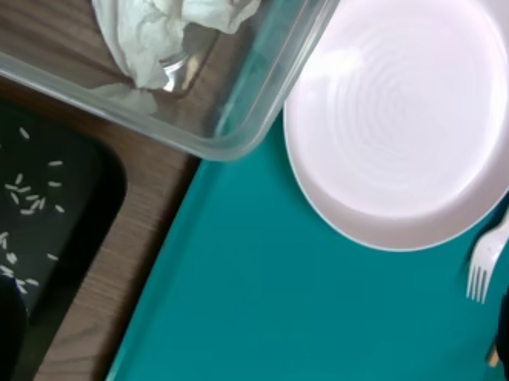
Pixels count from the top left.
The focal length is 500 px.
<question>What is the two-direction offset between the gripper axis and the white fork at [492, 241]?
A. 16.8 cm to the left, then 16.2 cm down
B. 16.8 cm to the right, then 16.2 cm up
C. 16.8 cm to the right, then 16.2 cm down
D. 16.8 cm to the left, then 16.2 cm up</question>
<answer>C</answer>
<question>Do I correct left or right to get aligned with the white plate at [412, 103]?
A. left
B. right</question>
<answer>B</answer>
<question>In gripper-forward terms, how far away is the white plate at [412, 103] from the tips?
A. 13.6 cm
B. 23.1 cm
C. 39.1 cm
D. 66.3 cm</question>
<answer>B</answer>
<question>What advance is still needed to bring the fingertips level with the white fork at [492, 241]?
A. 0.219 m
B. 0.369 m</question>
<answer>A</answer>
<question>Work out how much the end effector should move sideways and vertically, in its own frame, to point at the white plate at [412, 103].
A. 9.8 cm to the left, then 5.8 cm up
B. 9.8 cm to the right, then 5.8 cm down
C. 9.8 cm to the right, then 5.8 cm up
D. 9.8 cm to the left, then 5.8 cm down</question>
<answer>B</answer>
